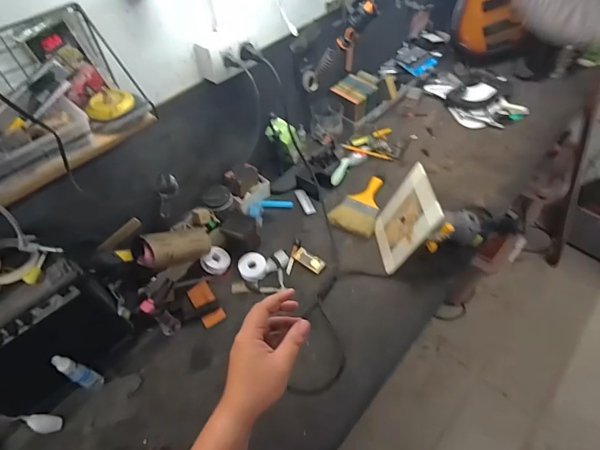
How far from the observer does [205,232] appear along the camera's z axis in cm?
80.6

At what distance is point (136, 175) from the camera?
73.9 cm

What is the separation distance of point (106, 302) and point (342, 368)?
18.36 inches

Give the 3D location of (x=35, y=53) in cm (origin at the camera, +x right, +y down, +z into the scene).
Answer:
(-36.8, -23.8, 50.3)

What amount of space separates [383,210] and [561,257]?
1182mm

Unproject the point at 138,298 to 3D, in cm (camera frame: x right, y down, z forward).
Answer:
(-31.8, 14.4, 71.0)

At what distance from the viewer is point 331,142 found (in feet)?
3.54

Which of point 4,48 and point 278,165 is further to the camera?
point 278,165

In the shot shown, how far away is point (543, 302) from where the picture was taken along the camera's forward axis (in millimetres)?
1547

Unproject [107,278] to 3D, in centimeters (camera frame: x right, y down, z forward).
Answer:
(-41.2, 11.5, 77.5)

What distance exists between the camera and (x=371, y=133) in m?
1.08

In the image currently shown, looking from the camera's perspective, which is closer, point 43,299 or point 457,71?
point 43,299

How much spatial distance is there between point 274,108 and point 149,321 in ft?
1.92

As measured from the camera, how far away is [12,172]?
46.2 centimetres

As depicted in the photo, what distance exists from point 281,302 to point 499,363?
1391 mm

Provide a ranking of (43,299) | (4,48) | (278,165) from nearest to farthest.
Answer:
(4,48) → (43,299) → (278,165)

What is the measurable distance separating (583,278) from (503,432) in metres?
0.76

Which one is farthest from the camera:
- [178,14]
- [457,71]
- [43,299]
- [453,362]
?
[453,362]

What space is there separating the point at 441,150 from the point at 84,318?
985mm

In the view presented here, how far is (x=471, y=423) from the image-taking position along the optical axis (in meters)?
1.28

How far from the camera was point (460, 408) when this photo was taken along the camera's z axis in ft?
4.33

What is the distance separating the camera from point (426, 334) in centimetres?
147.1

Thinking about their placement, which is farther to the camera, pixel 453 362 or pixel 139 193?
pixel 453 362
